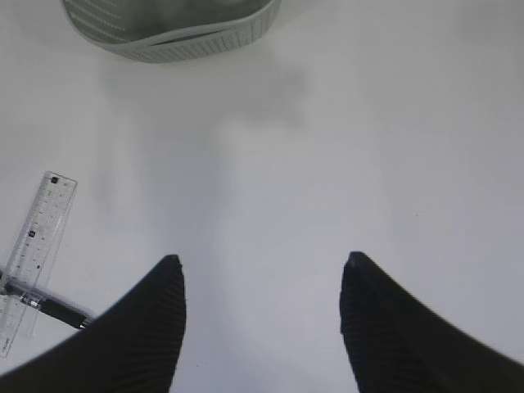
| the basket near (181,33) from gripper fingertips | 0.176 meters |
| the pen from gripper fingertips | 0.302 meters |
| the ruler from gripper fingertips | 0.307 meters |
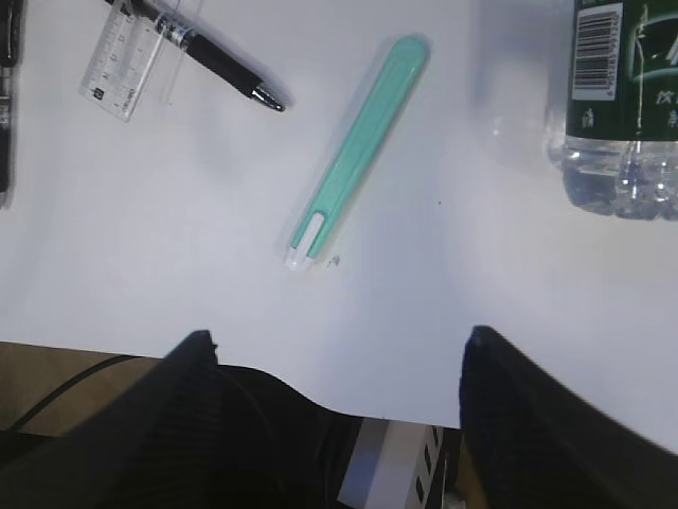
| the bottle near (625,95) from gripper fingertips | 0.133 meters |
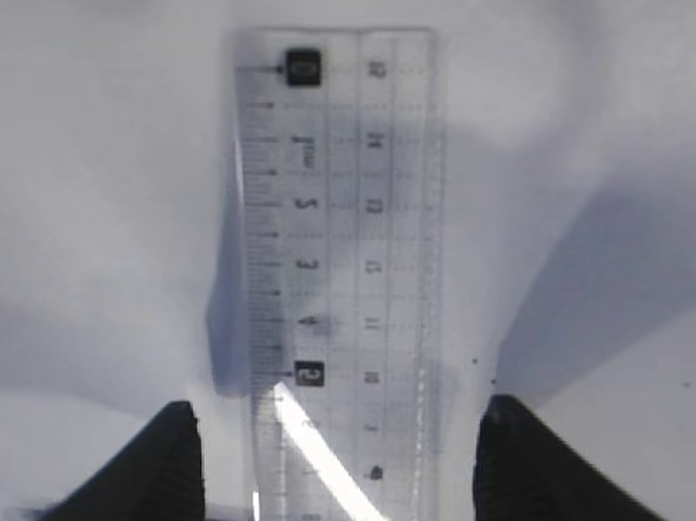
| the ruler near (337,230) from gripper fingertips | 0.033 meters |
